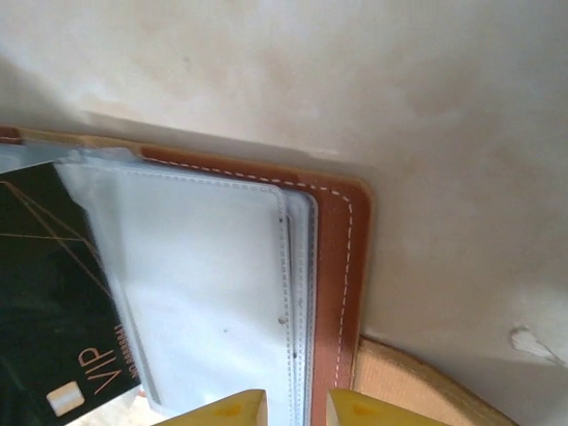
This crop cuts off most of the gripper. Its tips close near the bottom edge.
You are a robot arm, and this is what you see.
**Question:** How far should the fingers shift up or down, in the wrist frame, to be in line with the black credit card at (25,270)?
(1) 0.02 m down
(2) 0.02 m up
**Answer:** 2

**Question:** What's the along-axis gap between the gripper tips and the black credit card?
(1) 0.02 m
(2) 0.01 m
**Answer:** 1

**Question:** Do we move right or left to line up with the black credit card?
(1) left
(2) right
**Answer:** 1

